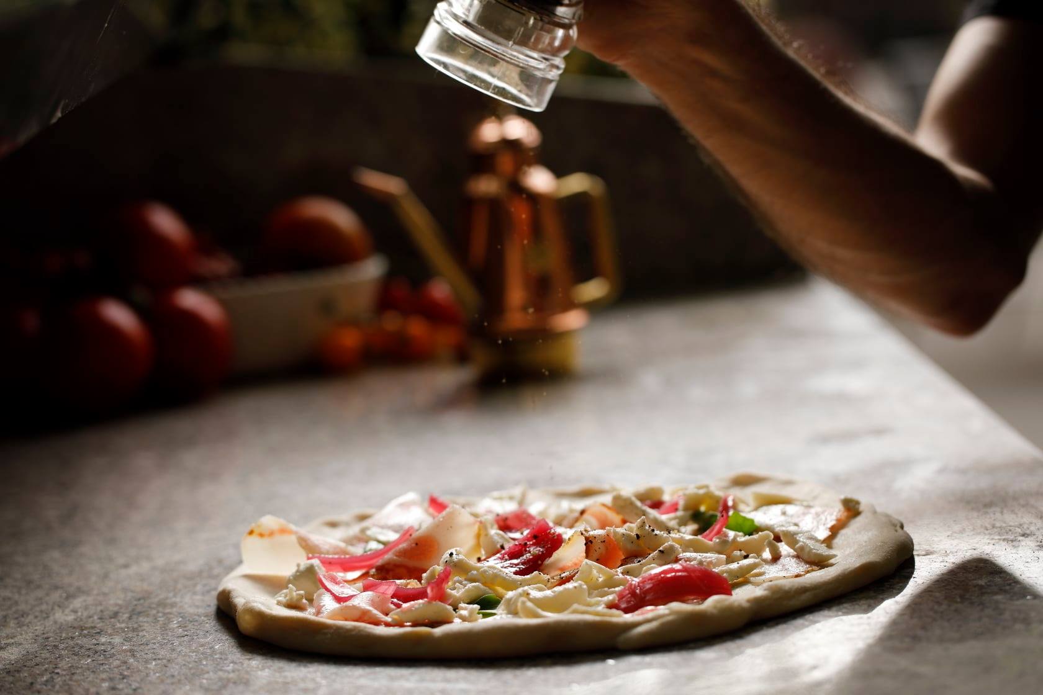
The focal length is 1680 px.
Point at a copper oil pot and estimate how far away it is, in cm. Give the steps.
Location: (513, 250)
Opposite edges: (472, 133), (565, 373)
Apparent span = sqrt((565 - 472)^2 + (373 - 133)^2) = 257 px
Actual span ≈ 18.4 cm
Distance from the camera = focal length * actual span / apparent span = 1680 * 18.4 / 257 = 120.3 cm
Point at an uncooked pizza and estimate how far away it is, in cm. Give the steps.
Location: (557, 568)
Opposite edges: (218, 594), (912, 542)
Apparent span = sqrt((912 - 218)^2 + (594 - 542)^2) = 696 px
Actual span ≈ 32.1 cm
Distance from the camera = focal length * actual span / apparent span = 1680 * 32.1 / 696 = 77.5 cm
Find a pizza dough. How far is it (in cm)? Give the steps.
Location: (556, 636)
Opposite edges: (243, 630), (911, 552)
Apparent span = sqrt((911 - 243)^2 + (630 - 552)^2) = 673 px
Actual span ≈ 29.5 cm
Distance from the camera = focal length * actual span / apparent span = 1680 * 29.5 / 673 = 73.6 cm
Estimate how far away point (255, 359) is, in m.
1.303
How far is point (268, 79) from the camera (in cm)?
145.4
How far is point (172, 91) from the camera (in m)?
1.422
